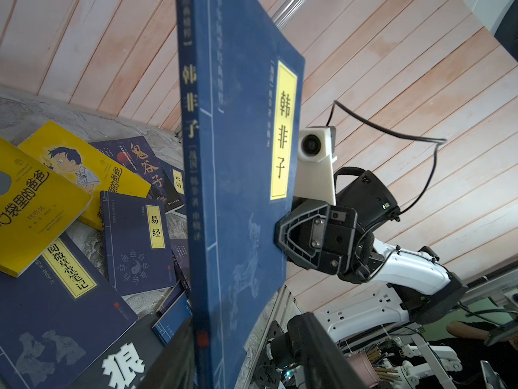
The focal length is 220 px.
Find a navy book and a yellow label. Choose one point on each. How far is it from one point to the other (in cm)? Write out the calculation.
Navy book: at (139, 255), depth ≈ 41.1 cm
Yellow label: at (286, 77), depth ≈ 14.9 cm
Gap across the image ≈ 29.2 cm
Depth gap = 41.1 − 14.9 = 26.2 cm
Distance = √(gap across the image² + depth gap²) = √(29.2² + 26.2²) = 39.2 cm
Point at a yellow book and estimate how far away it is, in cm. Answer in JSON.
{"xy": [12, 204], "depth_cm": 29.6}
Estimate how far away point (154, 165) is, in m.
0.57
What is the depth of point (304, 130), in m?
0.22
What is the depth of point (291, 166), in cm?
17.8
